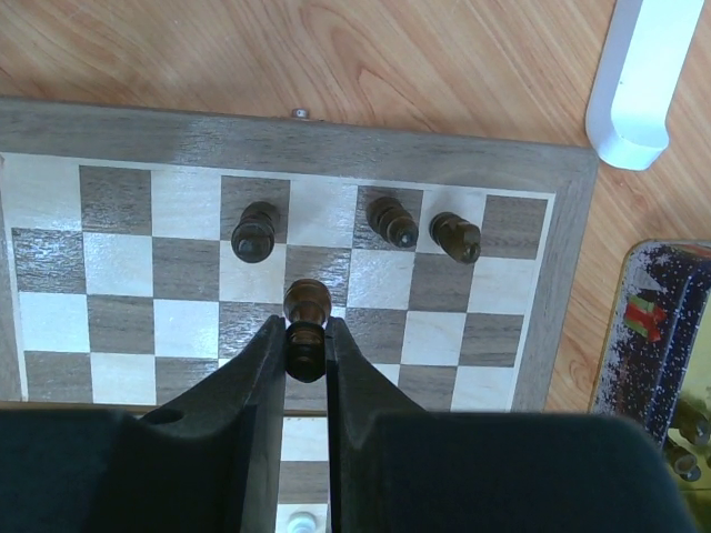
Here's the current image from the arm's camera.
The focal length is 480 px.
What's the camera depth reading for the board near x=270, y=144? Use cm. Say it as you would aloud.
=> twenty-one centimetres
Can the camera see the chessman right now? Reply YES or NO.
=> YES
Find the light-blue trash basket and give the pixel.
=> not found
Taking the spot at pixel x=27, y=484 as the reference, how far behind it is the spot at pixel x=288, y=142 in depth? Use cm. Say it as you would aloud.
=> eighteen centimetres
What's the depth of the spot at pixel x=437, y=48 in this frame? Use cm. Say it as you would aloud.
=> twenty-three centimetres
